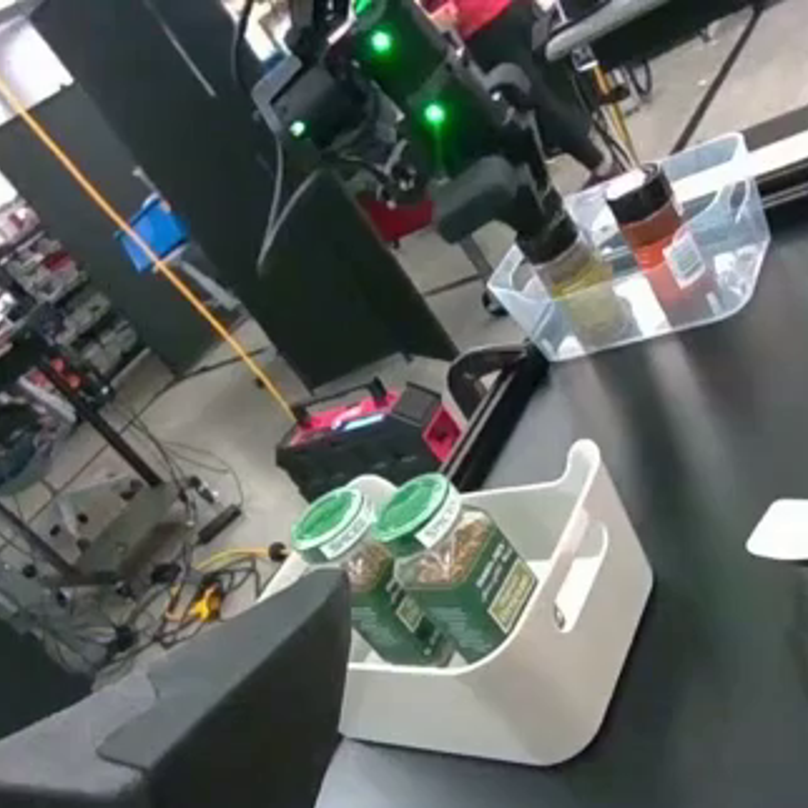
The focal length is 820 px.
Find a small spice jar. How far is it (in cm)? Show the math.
Position in the image: (638, 196)
Edge pixels: (628, 174), (697, 311)
Size in the image = √((697 − 628)² + (311 − 174)²) = 153 px
Actual size ≈ 10.7 cm
Depth = focal length × actual size / size in the image = 820 × 10.7 / 153 = 57.3 cm
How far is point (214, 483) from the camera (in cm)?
352.3
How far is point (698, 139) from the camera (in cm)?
332.6
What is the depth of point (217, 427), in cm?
408.9
